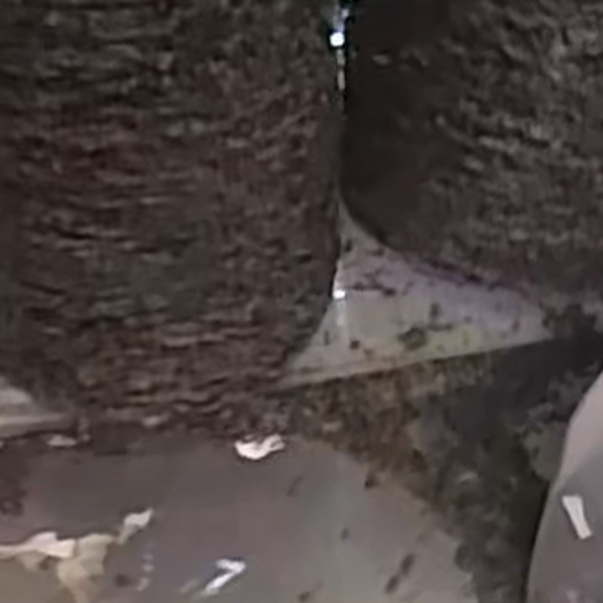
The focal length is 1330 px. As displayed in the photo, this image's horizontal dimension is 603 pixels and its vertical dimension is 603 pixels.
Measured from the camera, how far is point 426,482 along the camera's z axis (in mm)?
698

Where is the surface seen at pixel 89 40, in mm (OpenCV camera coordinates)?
(-83, -103, 540)

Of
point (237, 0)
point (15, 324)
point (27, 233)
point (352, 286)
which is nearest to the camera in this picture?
point (237, 0)

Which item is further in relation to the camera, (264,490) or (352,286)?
(352,286)

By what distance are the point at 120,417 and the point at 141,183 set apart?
0.558 feet

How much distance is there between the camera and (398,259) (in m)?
0.768

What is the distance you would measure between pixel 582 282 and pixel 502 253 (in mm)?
63

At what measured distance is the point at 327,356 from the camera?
74.1 cm

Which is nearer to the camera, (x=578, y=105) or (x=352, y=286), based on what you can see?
(x=578, y=105)

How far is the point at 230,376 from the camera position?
701 mm

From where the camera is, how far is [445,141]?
0.687 metres

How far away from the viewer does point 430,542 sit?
674 mm

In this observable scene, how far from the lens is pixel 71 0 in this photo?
530 millimetres

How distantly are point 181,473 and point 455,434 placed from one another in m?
0.149

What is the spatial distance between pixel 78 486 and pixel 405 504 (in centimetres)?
17.2

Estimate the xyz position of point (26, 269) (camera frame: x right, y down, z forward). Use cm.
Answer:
(-12.8, -1.4, 63.3)

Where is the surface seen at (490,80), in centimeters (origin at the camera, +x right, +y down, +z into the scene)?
(9.1, -10.7, 64.5)

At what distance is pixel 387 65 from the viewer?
701 millimetres

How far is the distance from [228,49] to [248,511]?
0.249 m

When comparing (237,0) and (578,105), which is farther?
(578,105)

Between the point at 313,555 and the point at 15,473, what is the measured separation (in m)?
0.165

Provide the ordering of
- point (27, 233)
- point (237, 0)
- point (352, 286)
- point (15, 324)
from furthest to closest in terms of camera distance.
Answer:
point (352, 286) > point (15, 324) > point (27, 233) > point (237, 0)

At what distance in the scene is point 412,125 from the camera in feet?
2.285
